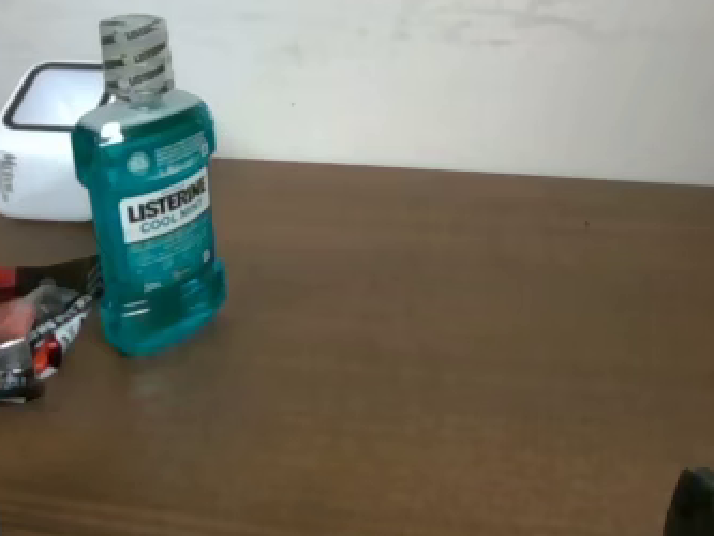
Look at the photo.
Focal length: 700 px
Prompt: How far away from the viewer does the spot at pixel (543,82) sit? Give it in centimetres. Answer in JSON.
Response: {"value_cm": 58.7}

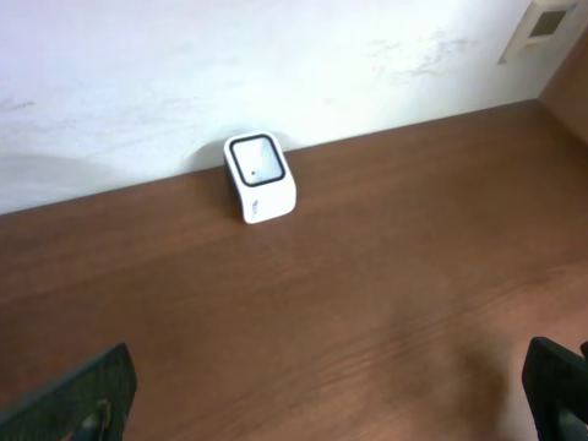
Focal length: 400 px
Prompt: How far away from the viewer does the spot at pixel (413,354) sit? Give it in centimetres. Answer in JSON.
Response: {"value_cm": 54.9}

